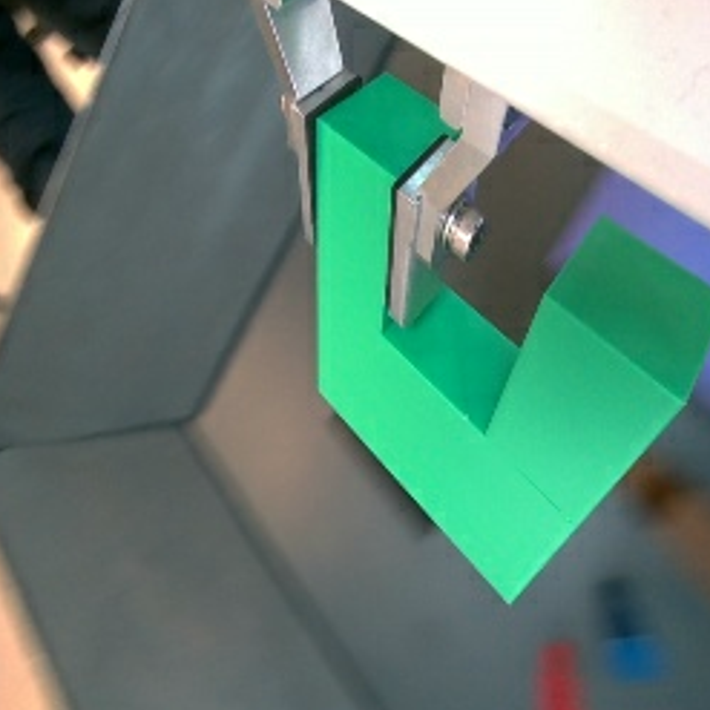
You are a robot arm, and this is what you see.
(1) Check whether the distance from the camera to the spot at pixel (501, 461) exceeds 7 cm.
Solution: yes
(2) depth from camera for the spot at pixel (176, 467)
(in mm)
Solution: Looking through the camera, the spot at pixel (176, 467) is about 509 mm away.
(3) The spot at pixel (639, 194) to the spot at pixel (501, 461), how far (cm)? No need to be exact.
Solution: The straight-line distance between the spot at pixel (639, 194) and the spot at pixel (501, 461) is 27 cm.
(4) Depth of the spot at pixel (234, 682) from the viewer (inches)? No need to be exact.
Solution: In this image, the depth of the spot at pixel (234, 682) is roughly 17 in.
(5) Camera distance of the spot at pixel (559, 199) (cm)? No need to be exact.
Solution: The z-distance from the camera to the spot at pixel (559, 199) is 39 cm.
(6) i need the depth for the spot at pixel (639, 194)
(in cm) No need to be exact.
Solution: The estimated depth of the spot at pixel (639, 194) from the camera is 32 cm.
